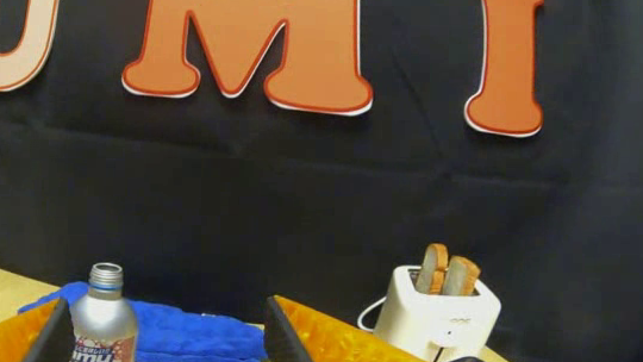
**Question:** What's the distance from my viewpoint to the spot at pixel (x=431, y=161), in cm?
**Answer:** Approx. 50.9 cm.

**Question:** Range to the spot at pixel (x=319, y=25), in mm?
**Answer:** Approx. 466 mm.

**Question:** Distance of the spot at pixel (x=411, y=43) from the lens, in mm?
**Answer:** Approx. 480 mm.

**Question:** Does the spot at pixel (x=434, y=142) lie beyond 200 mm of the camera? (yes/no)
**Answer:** Yes.

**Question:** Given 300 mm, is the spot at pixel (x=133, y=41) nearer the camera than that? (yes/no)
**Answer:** No.

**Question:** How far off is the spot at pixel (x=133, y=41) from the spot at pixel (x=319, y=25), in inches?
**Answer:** Approx. 10.2 in.

